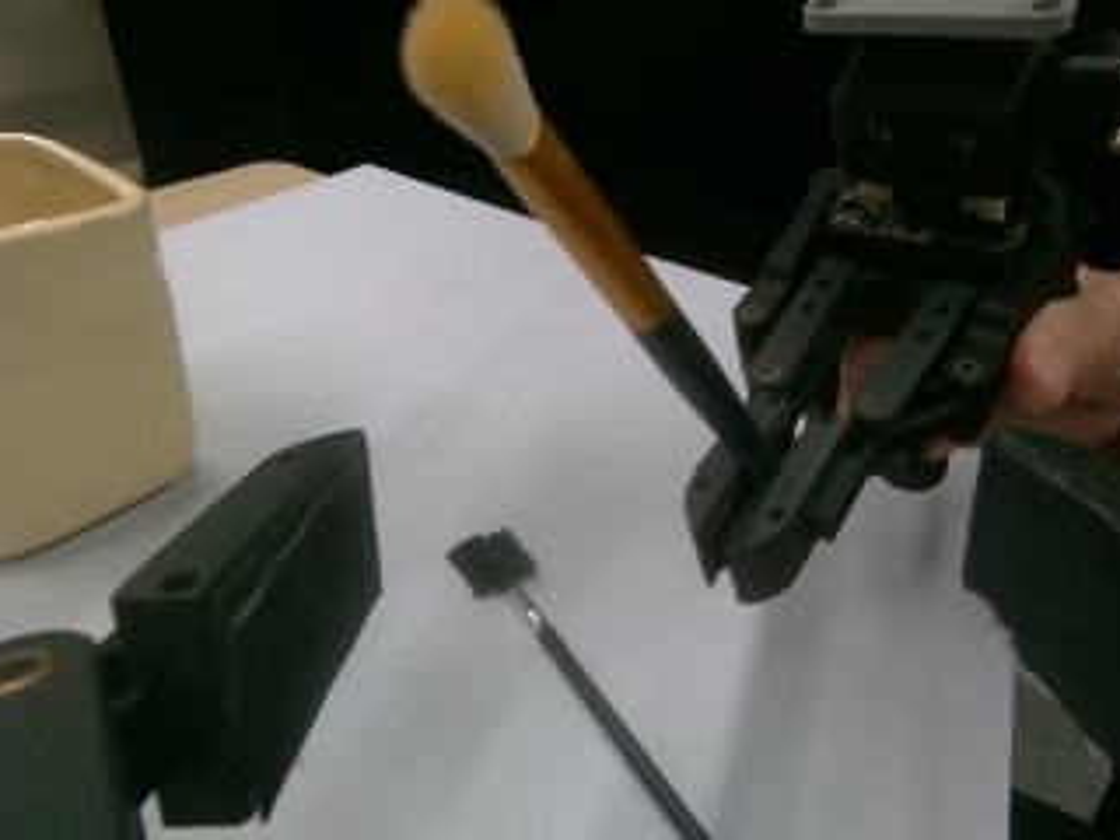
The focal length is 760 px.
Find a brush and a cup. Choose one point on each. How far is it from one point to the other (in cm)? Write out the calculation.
Brush: pixel (460, 61), depth ≈ 6.4 cm
Cup: pixel (22, 400), depth ≈ 22.0 cm
Difference in the image plane ≈ 15.8 cm
Depth difference = 22.0 - 6.4 = 15.6 cm
Straight-line distance = √(difference in the image plane² + depth difference²) = √(15.8² + 15.6²) = 22.2 cm
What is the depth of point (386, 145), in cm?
115.7
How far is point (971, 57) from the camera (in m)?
0.170
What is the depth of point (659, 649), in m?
0.259
